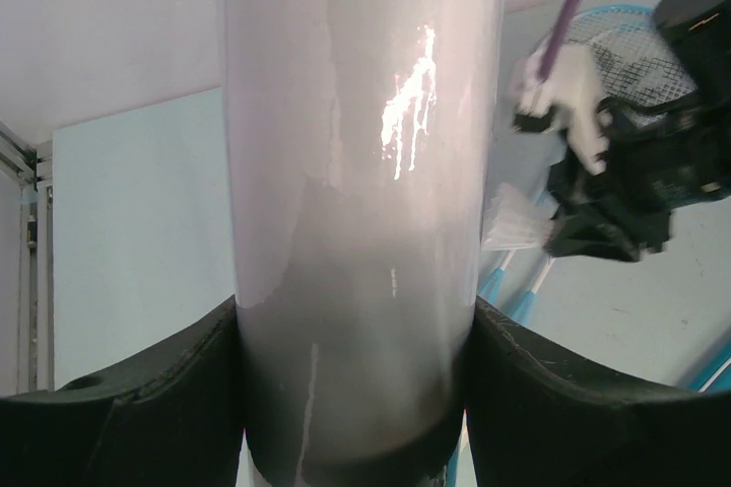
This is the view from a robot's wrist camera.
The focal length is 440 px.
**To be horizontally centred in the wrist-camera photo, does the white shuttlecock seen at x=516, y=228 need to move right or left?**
Left.

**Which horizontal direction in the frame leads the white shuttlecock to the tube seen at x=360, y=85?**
Left.

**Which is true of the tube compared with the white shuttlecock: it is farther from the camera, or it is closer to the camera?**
Closer.

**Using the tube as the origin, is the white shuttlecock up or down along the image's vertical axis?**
Down.

